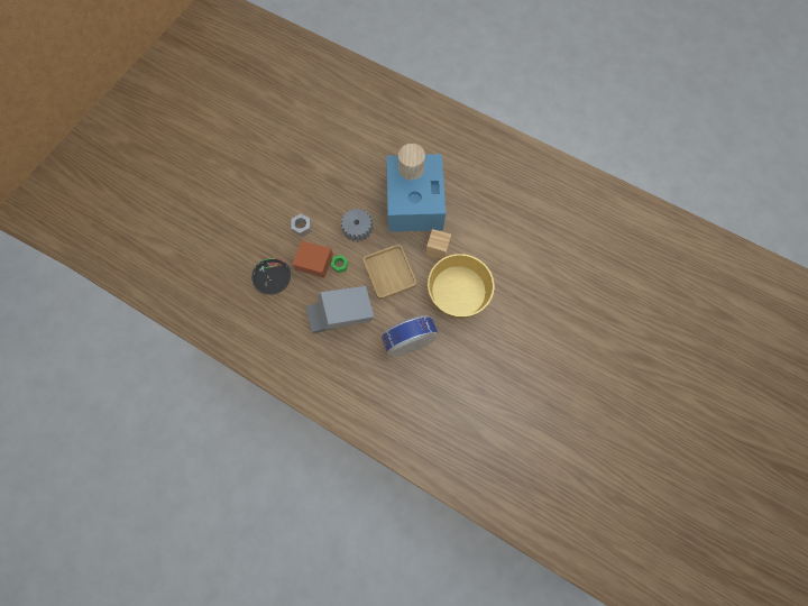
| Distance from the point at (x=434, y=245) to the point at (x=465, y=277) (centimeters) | 7.7cm |
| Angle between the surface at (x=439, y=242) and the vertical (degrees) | 88 deg |
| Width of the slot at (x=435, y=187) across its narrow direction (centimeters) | 1.4cm |
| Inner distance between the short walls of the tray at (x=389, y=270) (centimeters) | 7.5cm |
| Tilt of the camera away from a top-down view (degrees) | 17 deg |
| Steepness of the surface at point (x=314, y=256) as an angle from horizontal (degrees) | 0 deg |
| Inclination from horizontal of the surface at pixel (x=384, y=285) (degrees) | 0 deg |
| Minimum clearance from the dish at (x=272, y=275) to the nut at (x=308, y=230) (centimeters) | 5.6cm |
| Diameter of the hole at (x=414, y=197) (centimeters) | 2.3cm |
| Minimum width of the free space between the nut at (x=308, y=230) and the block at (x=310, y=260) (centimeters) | 2.0cm |
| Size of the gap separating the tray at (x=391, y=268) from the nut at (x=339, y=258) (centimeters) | 2.6cm |
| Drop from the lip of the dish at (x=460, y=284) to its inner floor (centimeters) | 3.2cm |
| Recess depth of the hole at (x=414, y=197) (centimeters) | 0.8cm |
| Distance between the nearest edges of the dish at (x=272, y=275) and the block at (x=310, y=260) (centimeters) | 0.8cm |
